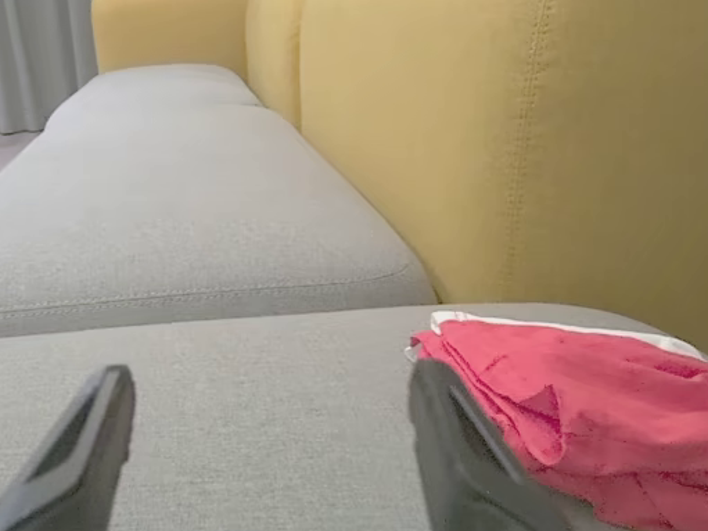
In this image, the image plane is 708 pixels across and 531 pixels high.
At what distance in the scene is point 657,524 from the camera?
280 mm

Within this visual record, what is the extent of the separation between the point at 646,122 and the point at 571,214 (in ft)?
0.305

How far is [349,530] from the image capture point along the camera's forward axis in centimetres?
26.7

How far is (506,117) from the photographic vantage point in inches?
24.88

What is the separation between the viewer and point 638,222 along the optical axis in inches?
25.48

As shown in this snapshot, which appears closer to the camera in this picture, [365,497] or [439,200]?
[365,497]

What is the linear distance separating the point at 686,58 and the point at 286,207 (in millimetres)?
401

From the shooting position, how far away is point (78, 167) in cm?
97.2

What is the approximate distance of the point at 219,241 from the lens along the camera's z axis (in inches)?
26.81

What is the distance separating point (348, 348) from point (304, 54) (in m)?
1.298

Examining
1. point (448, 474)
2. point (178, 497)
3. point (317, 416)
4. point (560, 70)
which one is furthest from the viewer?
point (560, 70)

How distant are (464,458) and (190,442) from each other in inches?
9.91

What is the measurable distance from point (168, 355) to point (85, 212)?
396 mm

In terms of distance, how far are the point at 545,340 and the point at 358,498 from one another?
0.133 metres

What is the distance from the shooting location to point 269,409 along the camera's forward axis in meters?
0.347

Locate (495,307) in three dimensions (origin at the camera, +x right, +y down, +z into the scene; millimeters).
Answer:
(105, 33, 534)

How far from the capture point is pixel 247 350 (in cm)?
41.7

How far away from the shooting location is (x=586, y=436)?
0.265m

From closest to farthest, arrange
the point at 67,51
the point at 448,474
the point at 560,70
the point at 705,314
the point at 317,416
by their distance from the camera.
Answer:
the point at 448,474 → the point at 317,416 → the point at 560,70 → the point at 705,314 → the point at 67,51

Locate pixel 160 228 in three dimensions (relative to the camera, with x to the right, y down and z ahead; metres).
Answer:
(-0.201, -0.039, 0.694)

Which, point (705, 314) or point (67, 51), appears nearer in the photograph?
point (705, 314)

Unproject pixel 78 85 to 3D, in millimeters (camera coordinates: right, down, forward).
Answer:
(-1446, -949, 3513)
